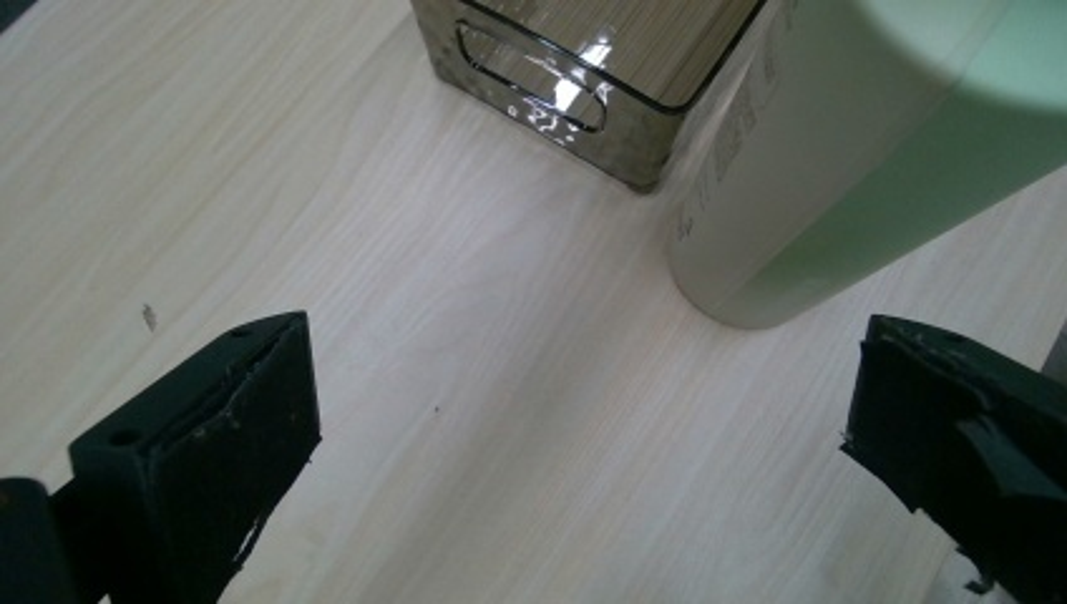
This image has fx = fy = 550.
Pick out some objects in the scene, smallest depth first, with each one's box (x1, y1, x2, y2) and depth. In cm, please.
- green and white bottle: [672, 0, 1067, 327], 12.6 cm
- transparent plastic bin: [413, 0, 763, 191], 22.5 cm

